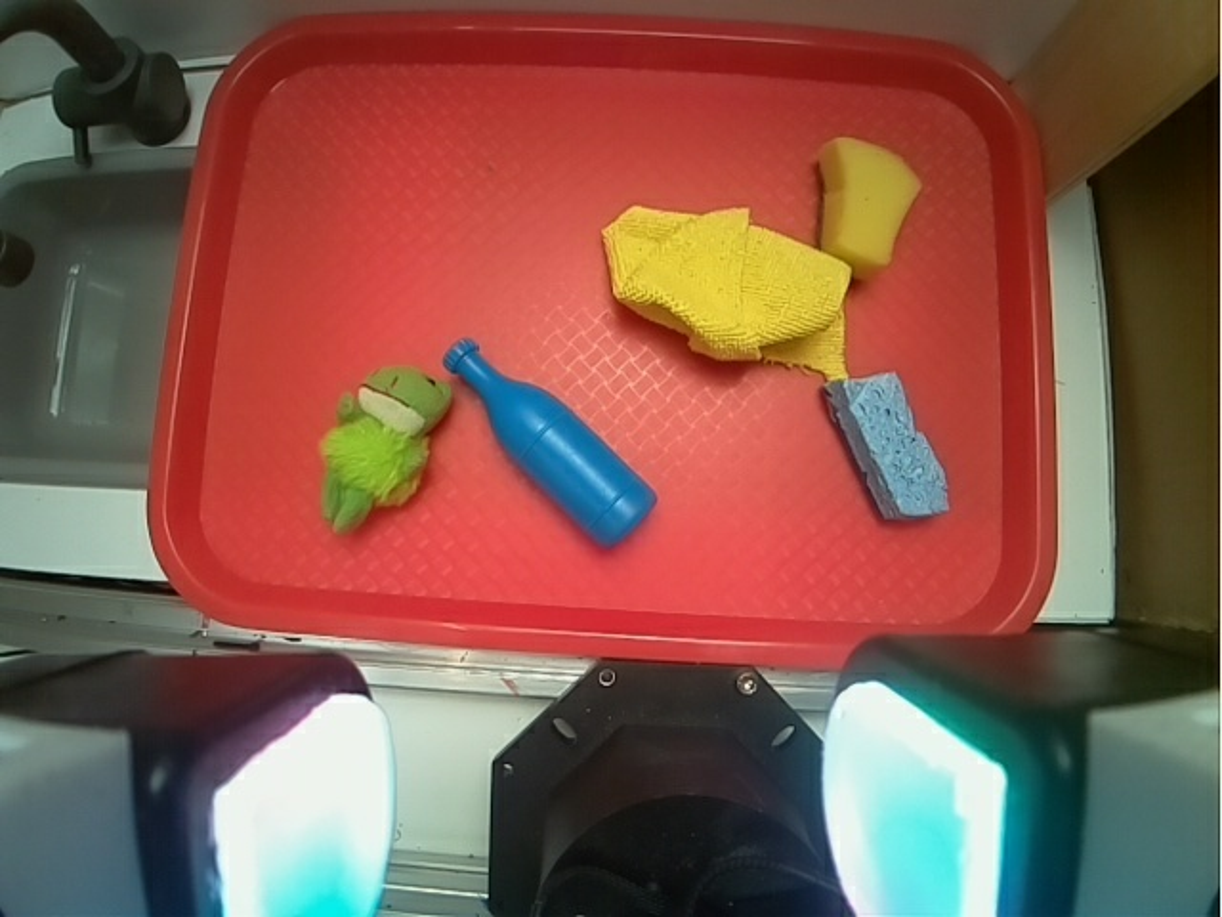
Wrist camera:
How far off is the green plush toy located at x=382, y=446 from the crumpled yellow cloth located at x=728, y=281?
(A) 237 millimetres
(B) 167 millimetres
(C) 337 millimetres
B
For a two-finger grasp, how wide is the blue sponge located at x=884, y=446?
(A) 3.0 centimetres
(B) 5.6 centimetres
A
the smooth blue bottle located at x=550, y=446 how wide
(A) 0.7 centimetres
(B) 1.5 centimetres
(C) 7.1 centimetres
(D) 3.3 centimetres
D
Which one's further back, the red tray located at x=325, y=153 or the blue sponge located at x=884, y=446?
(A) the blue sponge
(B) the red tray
B
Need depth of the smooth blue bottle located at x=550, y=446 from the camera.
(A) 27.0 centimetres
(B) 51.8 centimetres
A
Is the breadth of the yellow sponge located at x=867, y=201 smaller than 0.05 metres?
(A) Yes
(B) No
A
